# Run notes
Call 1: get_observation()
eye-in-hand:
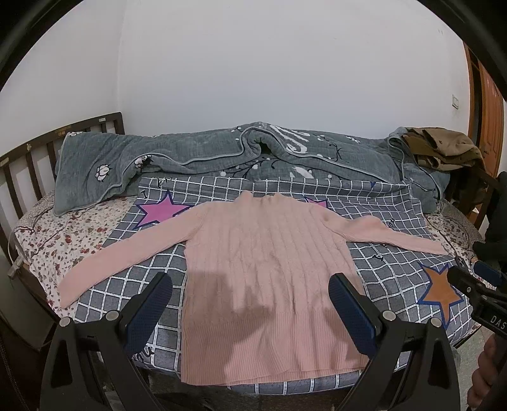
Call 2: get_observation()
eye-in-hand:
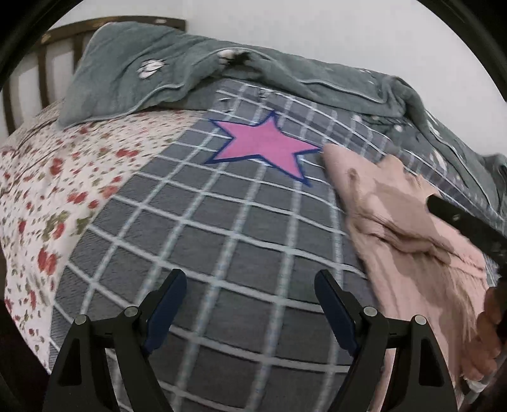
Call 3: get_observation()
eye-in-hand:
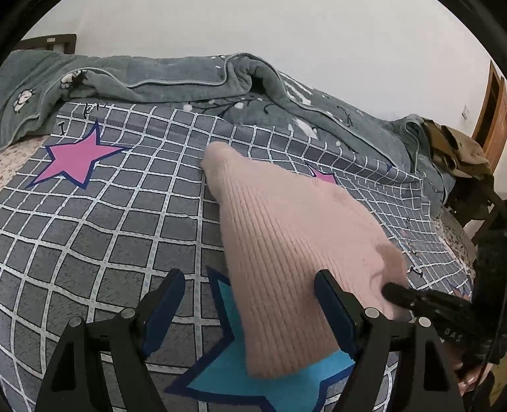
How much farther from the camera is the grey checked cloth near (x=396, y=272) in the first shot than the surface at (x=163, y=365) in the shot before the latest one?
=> 247 mm
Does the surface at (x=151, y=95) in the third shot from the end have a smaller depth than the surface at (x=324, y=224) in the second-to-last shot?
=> no
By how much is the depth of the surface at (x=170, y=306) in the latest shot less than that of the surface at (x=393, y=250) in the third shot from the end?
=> 313 mm
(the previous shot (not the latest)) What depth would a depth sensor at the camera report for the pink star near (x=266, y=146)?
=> around 254 mm
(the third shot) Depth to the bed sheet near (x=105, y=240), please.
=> around 151 mm
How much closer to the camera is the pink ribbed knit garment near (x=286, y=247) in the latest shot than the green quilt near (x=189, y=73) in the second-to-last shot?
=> 155 mm
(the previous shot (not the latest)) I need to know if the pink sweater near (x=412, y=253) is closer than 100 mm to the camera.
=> no
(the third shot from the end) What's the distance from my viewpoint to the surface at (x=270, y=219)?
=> around 508 mm
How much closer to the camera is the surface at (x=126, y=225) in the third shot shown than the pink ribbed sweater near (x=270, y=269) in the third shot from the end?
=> 180 mm
